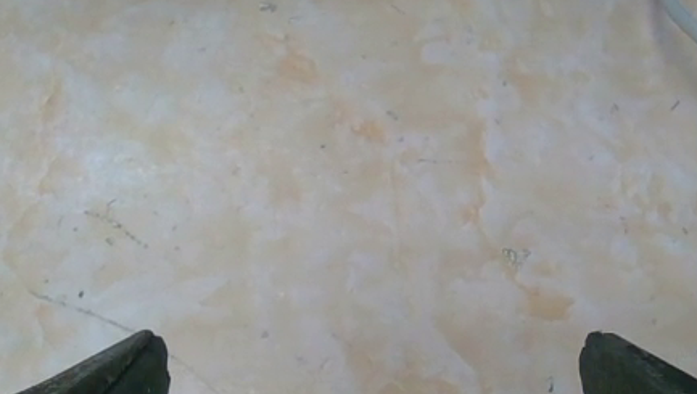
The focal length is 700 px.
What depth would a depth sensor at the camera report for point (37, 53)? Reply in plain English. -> Judging by eye, point (37, 53) is 0.341 meters from the camera.
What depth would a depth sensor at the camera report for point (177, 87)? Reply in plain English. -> Judging by eye, point (177, 87) is 0.334 meters from the camera.
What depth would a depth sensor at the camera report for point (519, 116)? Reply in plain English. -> Judging by eye, point (519, 116) is 0.331 meters from the camera.
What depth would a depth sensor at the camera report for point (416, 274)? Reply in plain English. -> Judging by eye, point (416, 274) is 0.297 meters from the camera.
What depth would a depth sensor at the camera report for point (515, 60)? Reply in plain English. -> Judging by eye, point (515, 60) is 0.345 meters from the camera.
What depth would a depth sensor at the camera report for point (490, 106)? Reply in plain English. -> Judging by eye, point (490, 106) is 0.333 meters from the camera.
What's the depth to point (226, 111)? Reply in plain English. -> Judging by eye, point (226, 111) is 0.329 meters from the camera.
